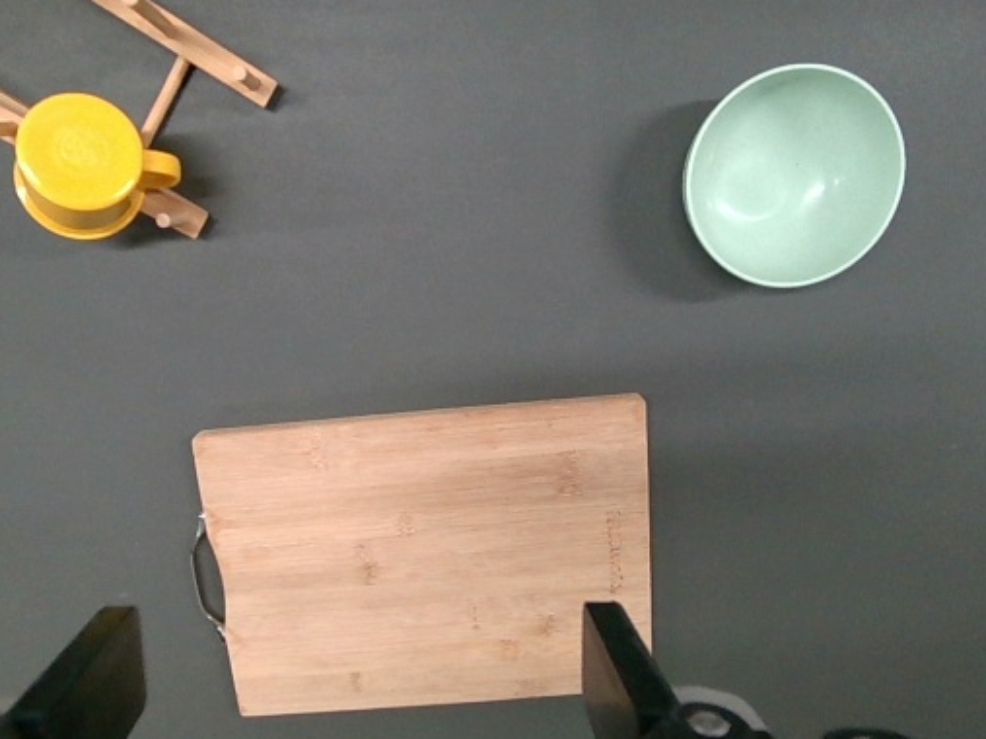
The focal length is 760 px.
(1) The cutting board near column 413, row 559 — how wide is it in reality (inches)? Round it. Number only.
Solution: 13
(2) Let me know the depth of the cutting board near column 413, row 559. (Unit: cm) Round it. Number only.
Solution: 57
